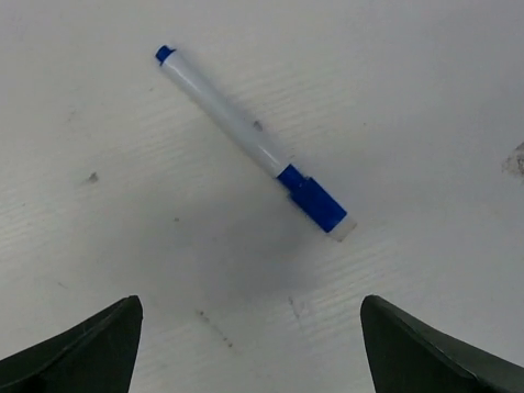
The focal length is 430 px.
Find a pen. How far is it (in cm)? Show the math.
Pixel: (319, 205)
Opposite edges: (160, 48), (347, 234)
Span in pixels = √((347 − 160)² + (234 − 48)²) = 264 px
True span ≈ 11.3 cm
Depth = focal length × true span / span in pixels = 430 × 11.3 / 264 = 18.4 cm
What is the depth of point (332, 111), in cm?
18.8
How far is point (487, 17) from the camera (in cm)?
18.5
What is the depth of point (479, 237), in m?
0.20
